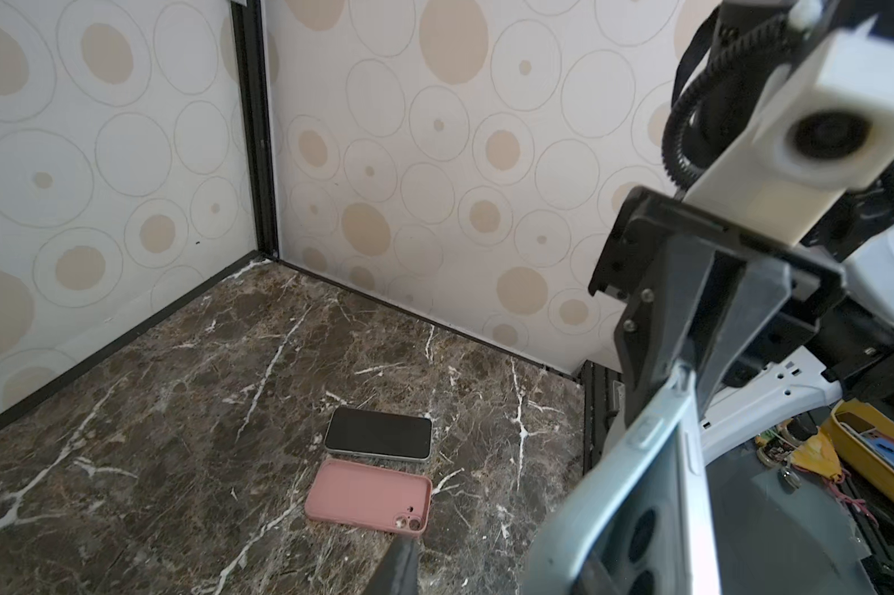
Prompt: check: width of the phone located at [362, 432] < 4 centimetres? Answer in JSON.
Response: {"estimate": false}

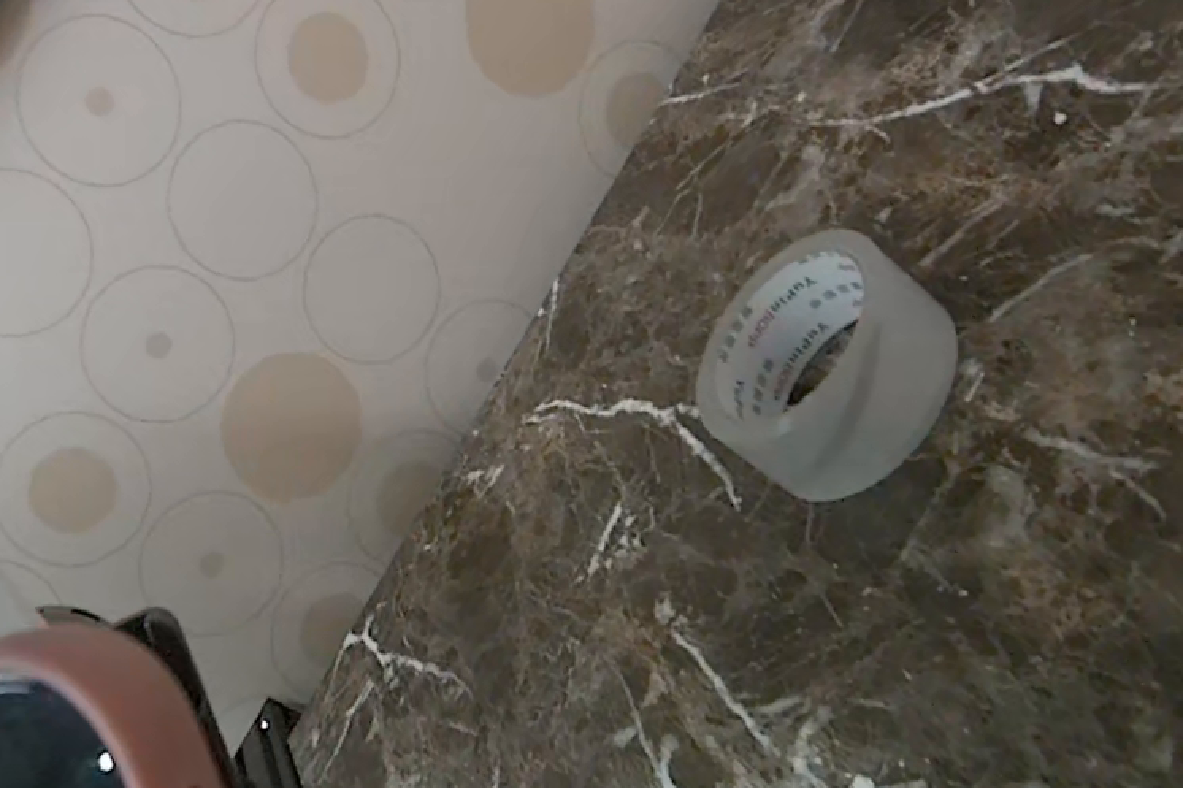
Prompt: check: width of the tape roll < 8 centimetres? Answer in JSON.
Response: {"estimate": false}

